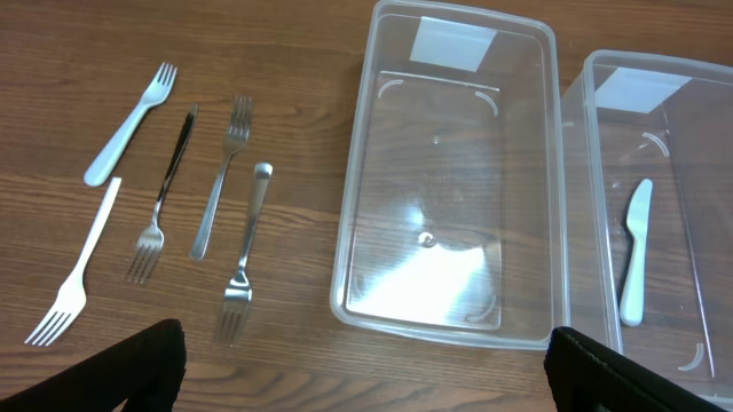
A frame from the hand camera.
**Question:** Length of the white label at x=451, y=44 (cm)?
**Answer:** Probably 7.9 cm.

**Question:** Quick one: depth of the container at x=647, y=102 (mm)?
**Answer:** Somewhere near 427 mm.

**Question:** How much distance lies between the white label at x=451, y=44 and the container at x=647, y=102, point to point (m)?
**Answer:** Straight line: 0.240 m.

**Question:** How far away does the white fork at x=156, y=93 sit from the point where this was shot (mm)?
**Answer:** Looks like 420 mm.

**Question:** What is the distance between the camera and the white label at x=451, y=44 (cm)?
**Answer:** It's about 40.7 cm away.

